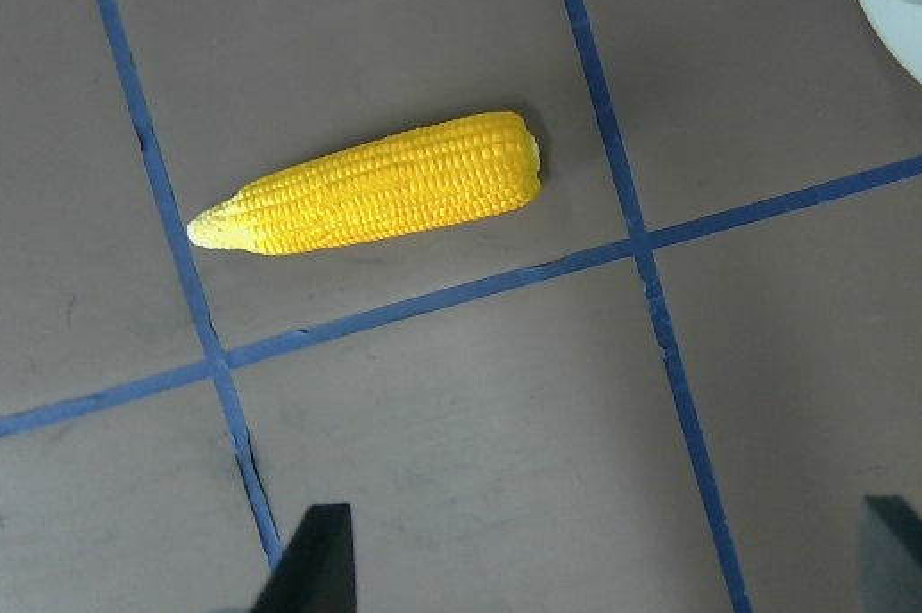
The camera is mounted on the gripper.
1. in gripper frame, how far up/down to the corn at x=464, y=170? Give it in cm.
up 5.7
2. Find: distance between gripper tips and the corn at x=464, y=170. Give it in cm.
25.6
